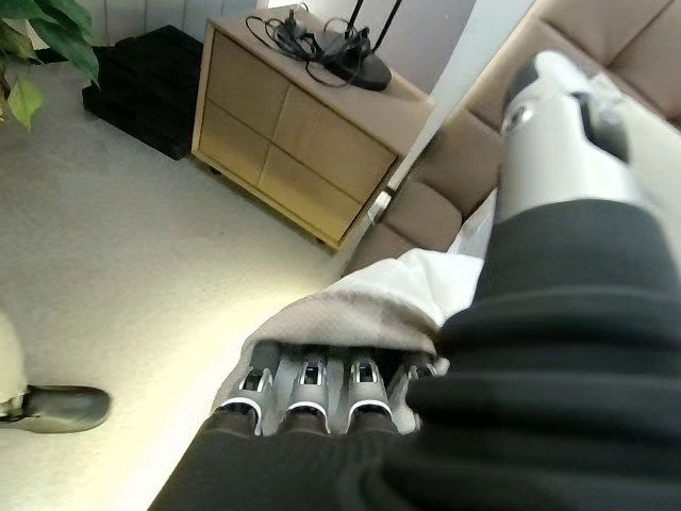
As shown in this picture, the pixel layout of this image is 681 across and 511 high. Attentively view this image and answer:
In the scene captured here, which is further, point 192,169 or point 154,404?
point 192,169

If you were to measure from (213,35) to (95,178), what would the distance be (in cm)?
39.2

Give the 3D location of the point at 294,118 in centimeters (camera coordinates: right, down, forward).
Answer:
(-9.6, -28.2, 64.6)

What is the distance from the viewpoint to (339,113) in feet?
2.005

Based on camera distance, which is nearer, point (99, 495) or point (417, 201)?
point (99, 495)

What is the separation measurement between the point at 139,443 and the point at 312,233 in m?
0.513

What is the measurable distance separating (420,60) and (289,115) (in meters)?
0.436

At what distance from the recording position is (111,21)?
84.8 cm

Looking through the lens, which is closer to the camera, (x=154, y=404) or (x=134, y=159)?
(x=154, y=404)

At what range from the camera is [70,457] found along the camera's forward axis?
0.427 metres

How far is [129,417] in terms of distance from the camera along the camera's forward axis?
1.566 ft

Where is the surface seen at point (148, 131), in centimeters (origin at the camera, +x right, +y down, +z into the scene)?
(-46.3, -30.9, 77.6)

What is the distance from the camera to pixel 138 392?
501 millimetres

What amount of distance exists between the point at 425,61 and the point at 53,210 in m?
0.907

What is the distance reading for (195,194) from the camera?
2.535 ft

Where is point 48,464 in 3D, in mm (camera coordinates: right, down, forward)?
(-381, 263, 414)

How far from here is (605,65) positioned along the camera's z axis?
65.2cm

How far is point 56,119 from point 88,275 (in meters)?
0.445

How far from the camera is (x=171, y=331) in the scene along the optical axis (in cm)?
57.4

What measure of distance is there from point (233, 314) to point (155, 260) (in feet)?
0.625

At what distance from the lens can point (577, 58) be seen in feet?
2.174
